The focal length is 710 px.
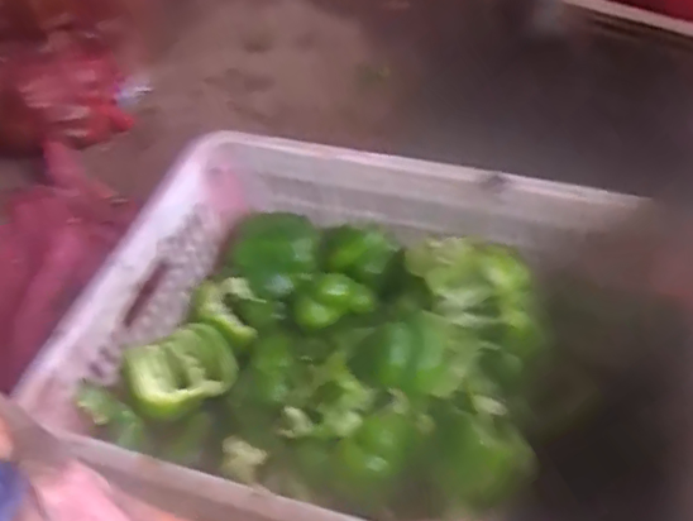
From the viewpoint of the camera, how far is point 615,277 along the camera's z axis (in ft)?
2.160

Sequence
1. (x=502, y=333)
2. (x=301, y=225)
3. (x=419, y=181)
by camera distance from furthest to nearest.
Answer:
(x=301, y=225)
(x=419, y=181)
(x=502, y=333)

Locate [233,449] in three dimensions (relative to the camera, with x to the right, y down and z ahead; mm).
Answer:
(-93, 155, 579)

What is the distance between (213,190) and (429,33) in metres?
0.880

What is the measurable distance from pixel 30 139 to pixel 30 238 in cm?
22.0

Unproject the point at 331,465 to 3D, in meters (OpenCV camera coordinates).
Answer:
(-0.012, 0.168, 0.577)

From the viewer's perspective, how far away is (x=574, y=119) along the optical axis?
1.263 metres

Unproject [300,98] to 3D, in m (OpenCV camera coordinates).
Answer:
(-0.080, -0.281, 1.218)

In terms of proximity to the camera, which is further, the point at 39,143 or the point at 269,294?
the point at 39,143

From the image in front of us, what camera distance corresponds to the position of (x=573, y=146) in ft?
4.281

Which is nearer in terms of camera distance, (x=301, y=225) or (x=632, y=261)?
(x=632, y=261)

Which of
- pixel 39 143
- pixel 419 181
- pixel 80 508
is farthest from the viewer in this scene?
pixel 39 143

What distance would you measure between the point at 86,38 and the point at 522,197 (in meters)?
0.763

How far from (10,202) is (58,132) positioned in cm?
19.2

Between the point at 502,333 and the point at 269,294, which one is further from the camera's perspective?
the point at 269,294

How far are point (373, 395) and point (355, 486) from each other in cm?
7.9

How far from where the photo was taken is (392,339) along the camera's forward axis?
57.9cm

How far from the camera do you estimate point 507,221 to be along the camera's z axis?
0.662 metres

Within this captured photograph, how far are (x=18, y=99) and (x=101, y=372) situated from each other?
62.6 cm

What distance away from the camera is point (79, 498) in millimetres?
194

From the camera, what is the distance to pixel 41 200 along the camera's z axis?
3.350ft

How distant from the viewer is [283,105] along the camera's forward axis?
1219mm

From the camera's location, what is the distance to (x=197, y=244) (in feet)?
2.423
